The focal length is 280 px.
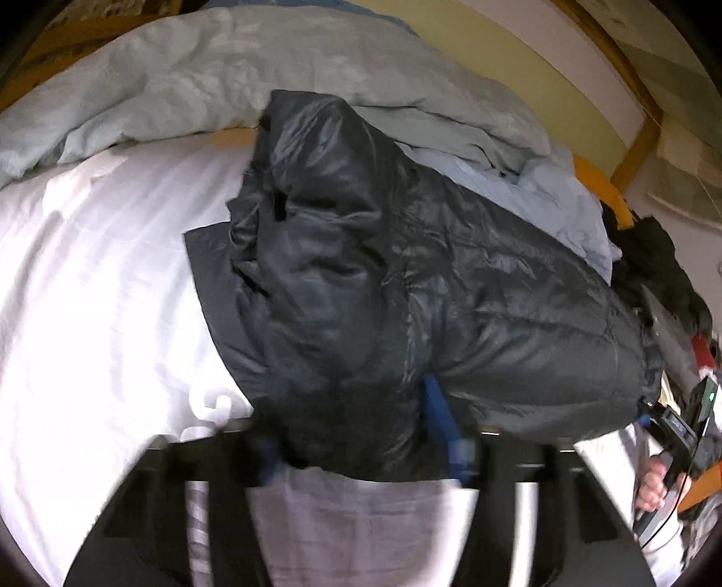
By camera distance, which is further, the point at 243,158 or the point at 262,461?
the point at 243,158

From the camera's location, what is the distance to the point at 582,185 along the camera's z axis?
518 millimetres

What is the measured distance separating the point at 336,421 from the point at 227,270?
0.10 m

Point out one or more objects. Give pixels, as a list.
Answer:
- white bed sheet [90,280]
- rumpled light blue duvet [226,77]
- black quilted puffer jacket [406,289]

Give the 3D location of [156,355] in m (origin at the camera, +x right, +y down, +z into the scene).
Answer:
(-0.104, 0.028, 0.112)

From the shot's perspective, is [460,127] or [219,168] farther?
[460,127]

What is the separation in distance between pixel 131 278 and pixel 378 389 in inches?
6.27

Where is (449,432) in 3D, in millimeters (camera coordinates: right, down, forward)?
(29, 43, 79)

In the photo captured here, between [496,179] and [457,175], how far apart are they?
0.08 metres

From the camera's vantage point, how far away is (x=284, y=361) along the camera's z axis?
4.59 inches

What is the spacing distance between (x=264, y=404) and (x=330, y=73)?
19.24 inches

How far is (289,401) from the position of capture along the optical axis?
11.2 centimetres

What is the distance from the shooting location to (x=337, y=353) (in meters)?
0.11

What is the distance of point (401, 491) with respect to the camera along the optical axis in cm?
11.3

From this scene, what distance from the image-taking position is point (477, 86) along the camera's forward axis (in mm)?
501

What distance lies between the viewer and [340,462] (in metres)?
0.10

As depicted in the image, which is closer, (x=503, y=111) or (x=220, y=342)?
(x=220, y=342)

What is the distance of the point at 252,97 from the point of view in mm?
318
